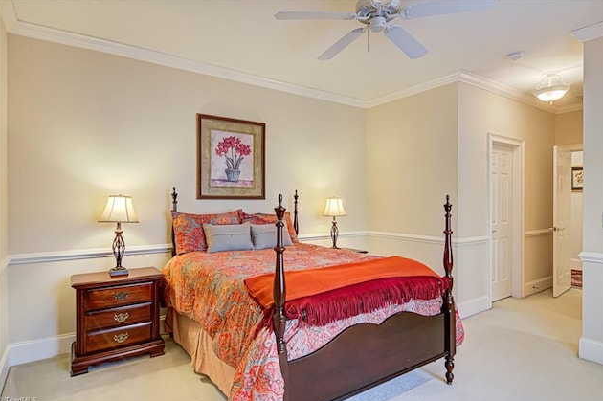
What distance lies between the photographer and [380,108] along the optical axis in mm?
5037

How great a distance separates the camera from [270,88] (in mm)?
4327

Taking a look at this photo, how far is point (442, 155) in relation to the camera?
4.18m

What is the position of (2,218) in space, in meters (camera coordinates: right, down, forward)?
(-2.25, 0.14, 2.63)

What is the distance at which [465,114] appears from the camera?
4.07 metres

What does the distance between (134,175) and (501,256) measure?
184 inches

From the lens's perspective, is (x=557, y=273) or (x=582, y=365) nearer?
(x=582, y=365)

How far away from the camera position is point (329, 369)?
1934 mm

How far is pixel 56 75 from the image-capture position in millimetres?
3077

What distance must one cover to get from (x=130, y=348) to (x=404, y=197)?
3535mm

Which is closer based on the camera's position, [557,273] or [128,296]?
[128,296]

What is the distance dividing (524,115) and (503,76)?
1073mm

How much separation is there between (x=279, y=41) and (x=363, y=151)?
7.98 feet

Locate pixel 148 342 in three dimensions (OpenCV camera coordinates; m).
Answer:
(-1.30, 1.21, 2.97)

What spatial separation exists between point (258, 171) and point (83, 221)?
1873 mm

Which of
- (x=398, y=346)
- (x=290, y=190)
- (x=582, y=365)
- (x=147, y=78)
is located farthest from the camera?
(x=290, y=190)

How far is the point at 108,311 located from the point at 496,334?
361cm

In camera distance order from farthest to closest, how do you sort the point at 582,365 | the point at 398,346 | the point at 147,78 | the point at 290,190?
the point at 290,190 → the point at 147,78 → the point at 582,365 → the point at 398,346

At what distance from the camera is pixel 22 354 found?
2.87 meters

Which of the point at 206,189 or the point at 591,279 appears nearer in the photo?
the point at 591,279

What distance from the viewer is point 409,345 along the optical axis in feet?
7.63

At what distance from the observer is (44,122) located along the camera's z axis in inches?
119

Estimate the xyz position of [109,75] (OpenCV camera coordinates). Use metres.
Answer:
(-1.81, -1.19, 3.31)
